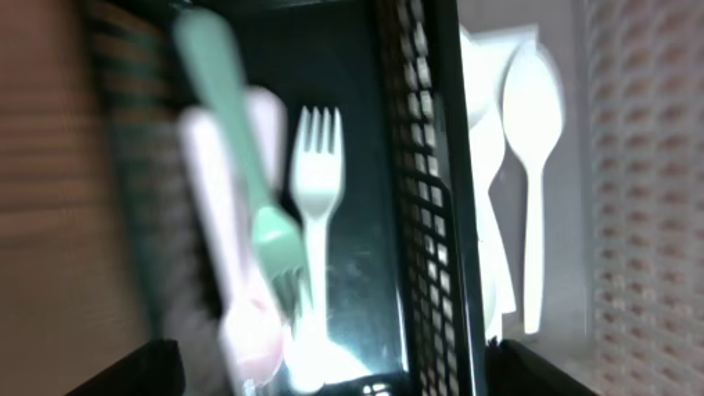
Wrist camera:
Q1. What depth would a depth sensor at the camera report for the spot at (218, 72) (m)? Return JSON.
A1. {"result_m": 0.206}

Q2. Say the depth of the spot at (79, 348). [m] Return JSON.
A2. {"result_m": 0.236}

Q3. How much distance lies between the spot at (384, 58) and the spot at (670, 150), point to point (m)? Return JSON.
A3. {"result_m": 0.135}

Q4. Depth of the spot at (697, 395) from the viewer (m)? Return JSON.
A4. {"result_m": 0.216}

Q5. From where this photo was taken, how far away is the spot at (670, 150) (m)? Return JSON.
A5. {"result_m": 0.209}

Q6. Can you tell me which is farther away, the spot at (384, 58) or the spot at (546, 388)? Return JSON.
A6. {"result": "spot at (384, 58)"}

